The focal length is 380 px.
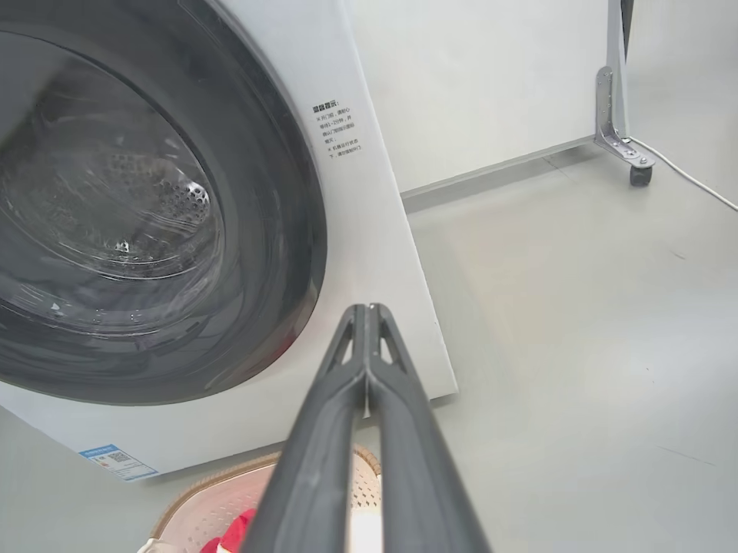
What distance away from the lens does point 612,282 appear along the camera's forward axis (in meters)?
0.715

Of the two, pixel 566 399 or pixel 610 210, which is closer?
pixel 566 399

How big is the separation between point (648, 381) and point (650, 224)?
0.423m

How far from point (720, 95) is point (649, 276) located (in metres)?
0.870

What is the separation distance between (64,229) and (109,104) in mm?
169

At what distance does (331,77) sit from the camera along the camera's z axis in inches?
13.18

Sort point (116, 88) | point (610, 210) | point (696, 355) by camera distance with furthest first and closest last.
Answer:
point (610, 210) > point (696, 355) > point (116, 88)

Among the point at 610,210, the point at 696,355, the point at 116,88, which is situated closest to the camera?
the point at 116,88

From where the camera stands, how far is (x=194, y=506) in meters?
0.483

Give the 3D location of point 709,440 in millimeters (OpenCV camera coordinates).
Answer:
(436, 209, 441)

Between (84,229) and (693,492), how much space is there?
773 mm

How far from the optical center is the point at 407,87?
95.8 cm

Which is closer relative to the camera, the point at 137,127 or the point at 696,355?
the point at 137,127

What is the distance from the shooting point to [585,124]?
3.300 ft

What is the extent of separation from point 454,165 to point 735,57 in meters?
1.146

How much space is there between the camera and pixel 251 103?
0.316 m

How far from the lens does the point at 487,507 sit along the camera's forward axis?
1.584ft

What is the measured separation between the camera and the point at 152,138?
1.243 ft

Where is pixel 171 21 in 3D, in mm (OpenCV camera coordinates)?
(-143, -184, 286)

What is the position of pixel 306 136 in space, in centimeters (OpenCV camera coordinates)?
(-5.4, -12.2, 34.2)

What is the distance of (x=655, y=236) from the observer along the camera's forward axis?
76.7 centimetres

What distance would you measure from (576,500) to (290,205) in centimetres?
49.6

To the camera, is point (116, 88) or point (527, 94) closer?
point (116, 88)
